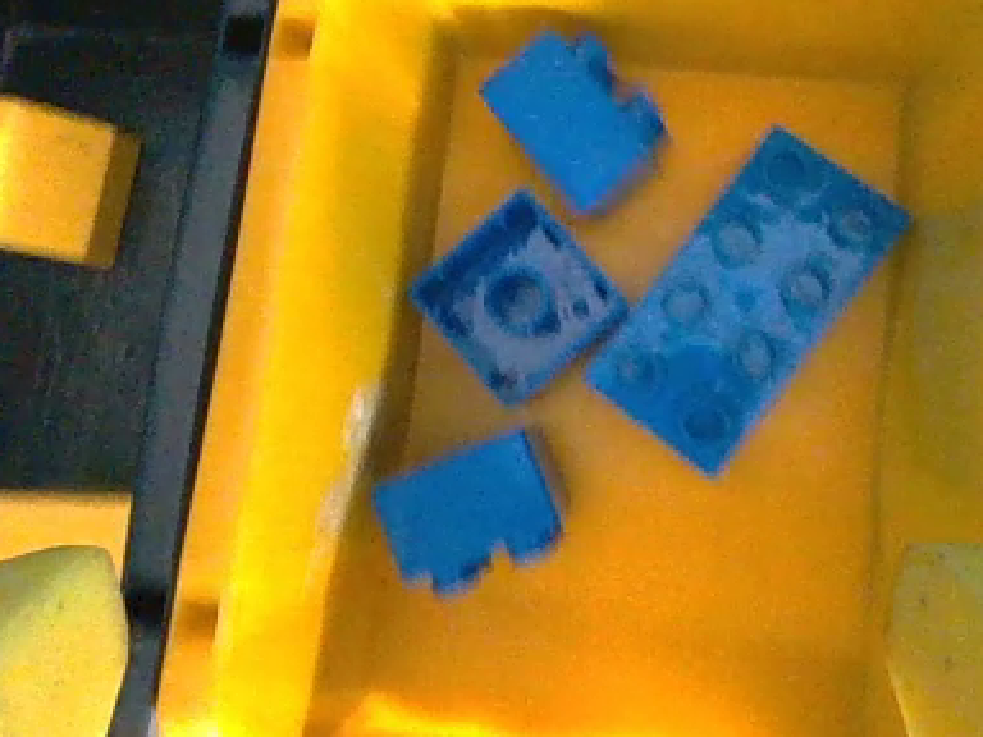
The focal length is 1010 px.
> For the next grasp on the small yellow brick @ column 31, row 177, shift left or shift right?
Left
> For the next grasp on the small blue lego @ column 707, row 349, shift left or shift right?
Right
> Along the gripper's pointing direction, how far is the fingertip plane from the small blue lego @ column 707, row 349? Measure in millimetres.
95 millimetres
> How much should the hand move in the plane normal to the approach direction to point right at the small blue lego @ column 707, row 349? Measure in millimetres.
Right: 41 millimetres / down: 35 millimetres
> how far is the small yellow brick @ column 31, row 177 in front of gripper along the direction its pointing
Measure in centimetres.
13.5 centimetres
